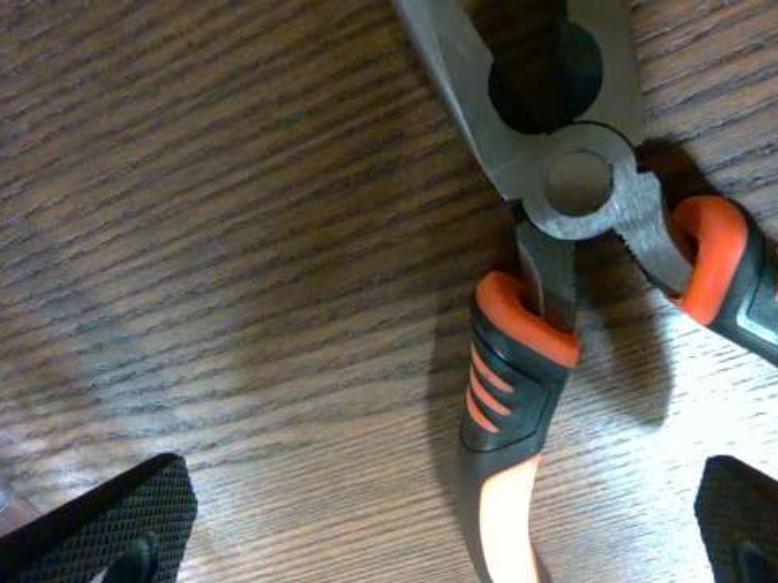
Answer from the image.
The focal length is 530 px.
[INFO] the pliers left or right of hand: Right
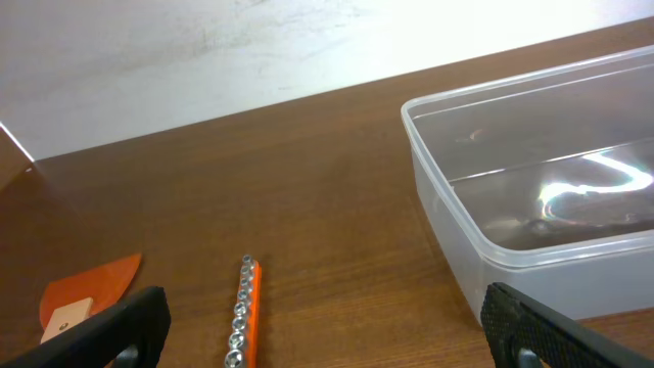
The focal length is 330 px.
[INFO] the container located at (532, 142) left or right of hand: Right
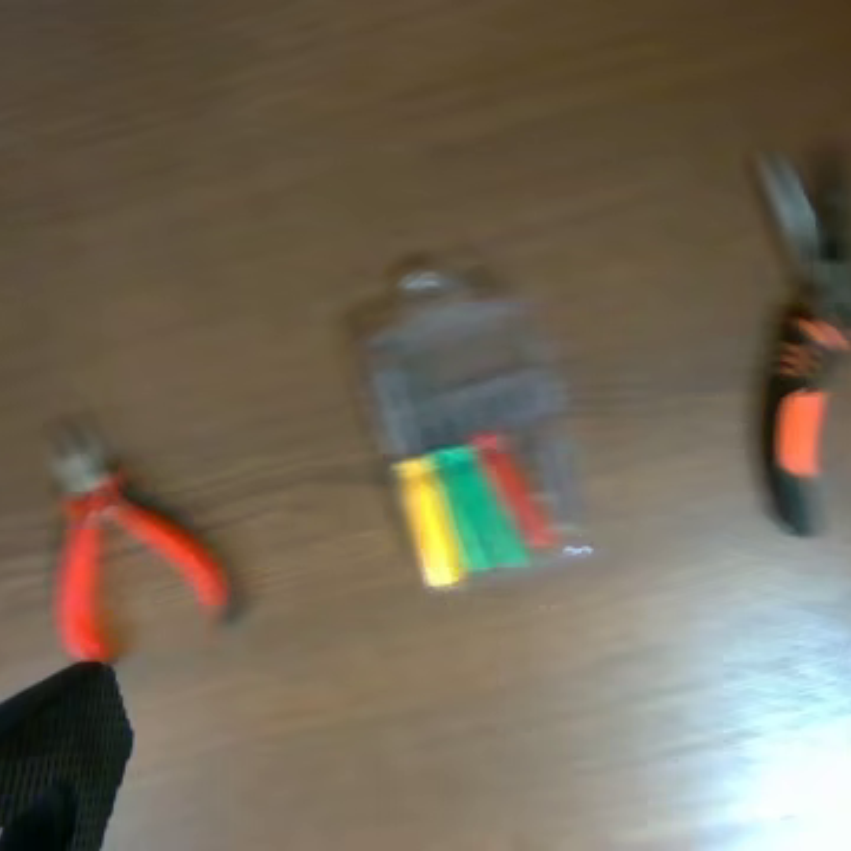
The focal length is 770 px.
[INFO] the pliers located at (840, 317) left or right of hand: Right
